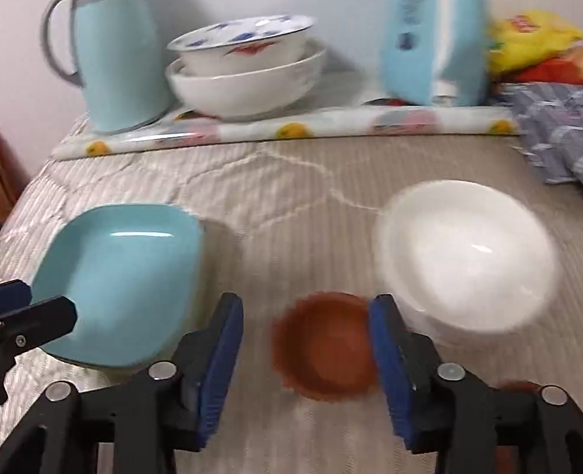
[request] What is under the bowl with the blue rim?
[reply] A plain white bowl is under it.
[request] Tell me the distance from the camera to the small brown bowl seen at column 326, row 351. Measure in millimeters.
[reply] 226 mm.
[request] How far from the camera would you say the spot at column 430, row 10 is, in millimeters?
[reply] 319 mm.
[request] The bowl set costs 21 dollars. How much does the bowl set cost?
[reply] 21 dollars
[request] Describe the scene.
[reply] A gripper with dark fingers reaches over a wood-look table holding a teal container, a white bowl and small brown bowls. Behind them are stacked white bowls, light blue pitchers and some colorful fabric or packaging. The view is slightly blurry in places.
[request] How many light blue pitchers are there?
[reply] There are two light blue pitchers.
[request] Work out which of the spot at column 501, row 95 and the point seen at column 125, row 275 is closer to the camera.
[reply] The point seen at column 125, row 275.
